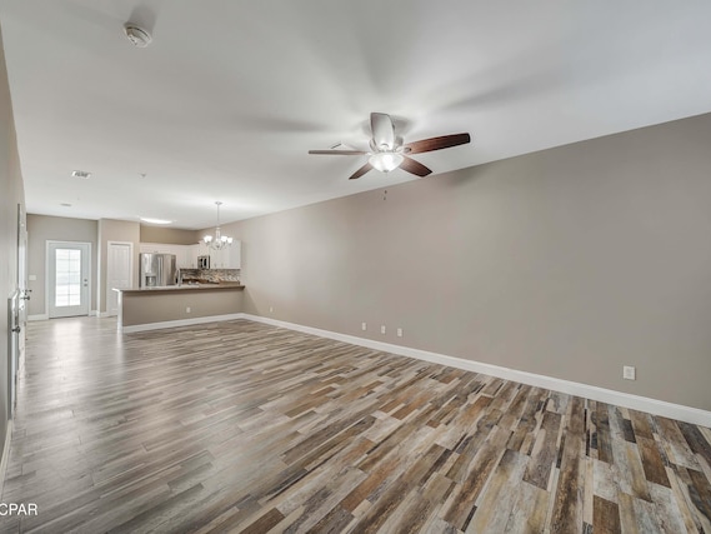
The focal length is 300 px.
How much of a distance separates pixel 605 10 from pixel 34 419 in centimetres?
507

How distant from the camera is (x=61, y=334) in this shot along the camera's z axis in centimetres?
570

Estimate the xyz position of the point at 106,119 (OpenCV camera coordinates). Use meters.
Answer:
(-2.28, -1.35, 2.65)

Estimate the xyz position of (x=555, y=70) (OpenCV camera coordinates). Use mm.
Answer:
(1394, -1376, 2128)

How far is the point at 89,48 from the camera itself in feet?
5.94

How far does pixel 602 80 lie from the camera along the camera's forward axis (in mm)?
2261

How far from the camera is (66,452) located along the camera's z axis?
6.93ft

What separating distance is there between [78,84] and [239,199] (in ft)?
11.5

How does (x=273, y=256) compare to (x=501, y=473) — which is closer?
(x=501, y=473)

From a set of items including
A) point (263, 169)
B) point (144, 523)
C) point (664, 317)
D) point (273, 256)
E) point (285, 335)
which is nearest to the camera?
point (144, 523)

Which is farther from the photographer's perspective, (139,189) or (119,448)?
(139,189)

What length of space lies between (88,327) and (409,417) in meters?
7.44

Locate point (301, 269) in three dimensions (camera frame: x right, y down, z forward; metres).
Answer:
(-1.17, 0.05, 6.33)

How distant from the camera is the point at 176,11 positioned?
1.58 metres

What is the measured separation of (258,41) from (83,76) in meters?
1.38

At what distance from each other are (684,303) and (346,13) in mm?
3734

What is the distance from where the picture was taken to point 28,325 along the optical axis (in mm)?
6450

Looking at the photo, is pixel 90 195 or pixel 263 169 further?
pixel 90 195

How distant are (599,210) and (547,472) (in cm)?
262

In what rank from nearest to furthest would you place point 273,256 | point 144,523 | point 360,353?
point 144,523 < point 360,353 < point 273,256

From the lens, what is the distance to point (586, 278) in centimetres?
328

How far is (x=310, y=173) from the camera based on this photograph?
4193 mm

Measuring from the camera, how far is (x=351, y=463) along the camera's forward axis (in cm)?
209
